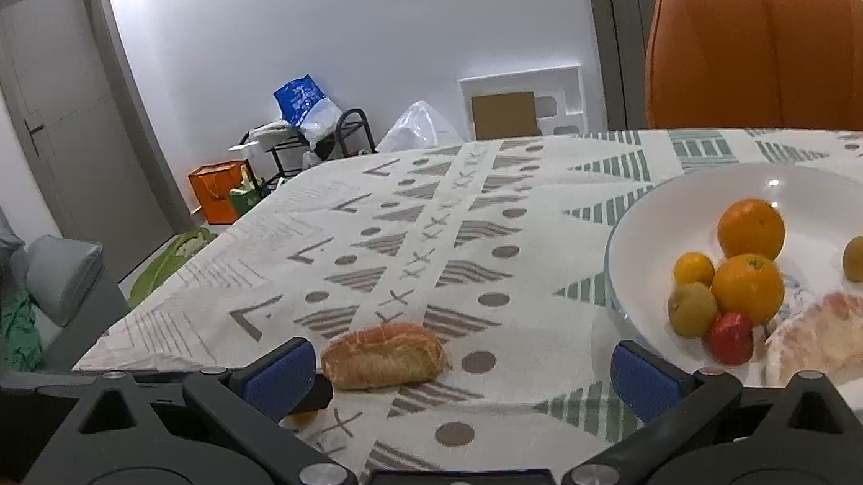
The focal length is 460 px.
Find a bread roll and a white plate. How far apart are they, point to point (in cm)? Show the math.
Bread roll: at (386, 356), depth: about 23.9 cm
White plate: at (628, 232), depth: about 24.7 cm
Offset across the image: about 14.8 cm
Depth offset = 24.7 - 23.9 = 0.8 cm
Straight-line distance = sqrt(offset across the image^2 + depth offset^2) = sqrt(14.8^2 + 0.8^2) = 14.8 cm
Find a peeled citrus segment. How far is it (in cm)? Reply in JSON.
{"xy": [832, 331], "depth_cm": 16.0}
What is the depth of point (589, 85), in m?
1.567
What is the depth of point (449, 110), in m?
1.797
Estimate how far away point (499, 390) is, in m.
0.217
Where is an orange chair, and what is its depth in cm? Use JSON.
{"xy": [777, 52], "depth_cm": 54.7}
